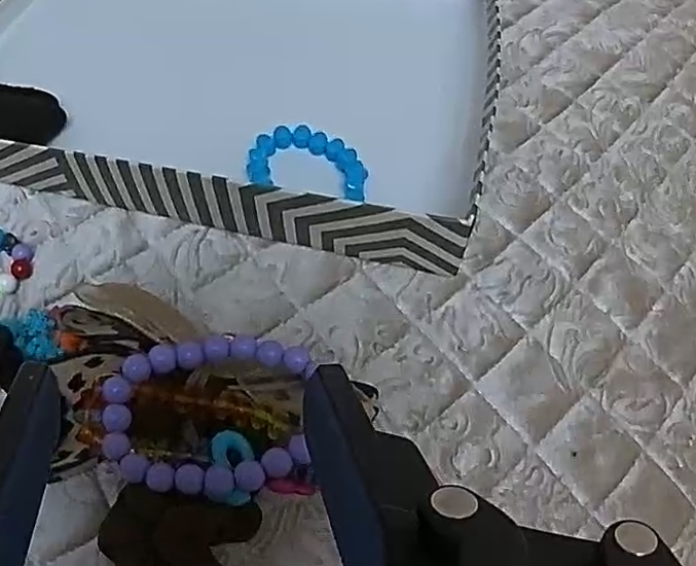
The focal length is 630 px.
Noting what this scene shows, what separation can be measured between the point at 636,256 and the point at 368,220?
0.432 feet

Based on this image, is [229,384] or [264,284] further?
[264,284]

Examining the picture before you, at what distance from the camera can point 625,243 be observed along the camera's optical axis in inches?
10.91

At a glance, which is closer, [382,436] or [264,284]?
[382,436]

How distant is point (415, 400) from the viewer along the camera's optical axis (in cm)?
23.2

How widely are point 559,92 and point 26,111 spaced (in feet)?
0.962

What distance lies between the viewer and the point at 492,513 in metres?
0.083

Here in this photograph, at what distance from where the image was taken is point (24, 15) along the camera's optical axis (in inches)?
15.12

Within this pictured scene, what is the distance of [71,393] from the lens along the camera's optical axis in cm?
21.4

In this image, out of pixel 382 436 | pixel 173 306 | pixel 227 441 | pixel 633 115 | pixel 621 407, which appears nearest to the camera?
pixel 382 436

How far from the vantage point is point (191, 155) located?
301 millimetres

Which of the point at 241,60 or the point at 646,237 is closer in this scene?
the point at 646,237

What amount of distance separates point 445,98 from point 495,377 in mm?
158

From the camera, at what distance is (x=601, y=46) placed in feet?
1.190

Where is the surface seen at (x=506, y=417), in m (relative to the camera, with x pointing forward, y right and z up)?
(0.230, 0.061, -0.050)

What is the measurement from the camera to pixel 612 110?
1.079 feet

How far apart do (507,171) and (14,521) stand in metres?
0.271

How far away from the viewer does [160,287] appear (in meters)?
0.258

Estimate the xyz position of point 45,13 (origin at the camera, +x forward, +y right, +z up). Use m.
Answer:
(0.382, -0.207, 0.192)

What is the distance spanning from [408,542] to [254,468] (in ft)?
0.368

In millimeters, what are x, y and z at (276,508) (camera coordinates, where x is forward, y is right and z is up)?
(204, -21, -76)

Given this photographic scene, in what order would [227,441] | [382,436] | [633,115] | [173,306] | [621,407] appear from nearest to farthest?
[382,436]
[227,441]
[621,407]
[173,306]
[633,115]

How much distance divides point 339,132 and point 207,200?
86 millimetres
